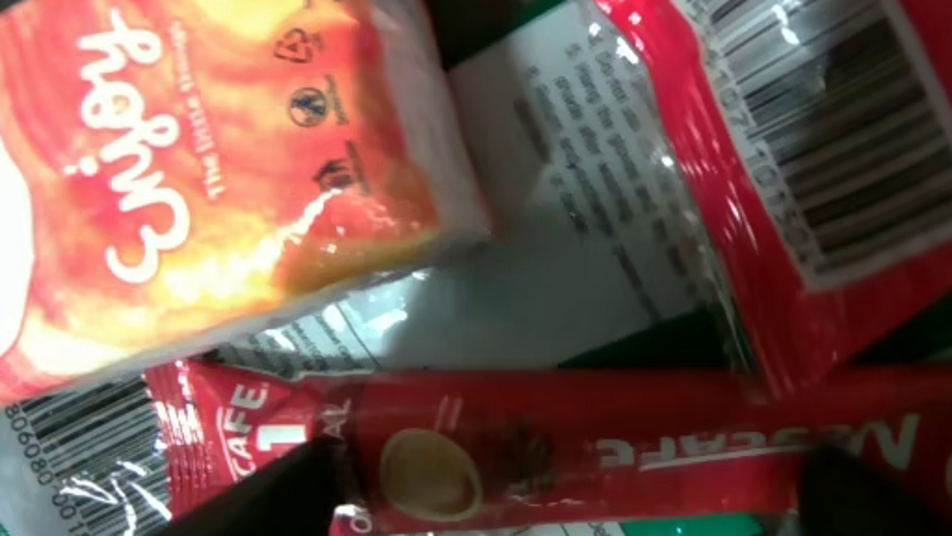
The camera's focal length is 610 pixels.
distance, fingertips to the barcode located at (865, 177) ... 62 millimeters
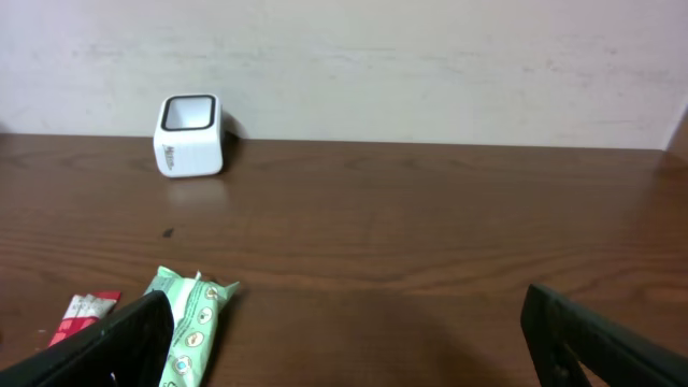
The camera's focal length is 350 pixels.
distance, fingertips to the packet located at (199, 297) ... 205 millimeters
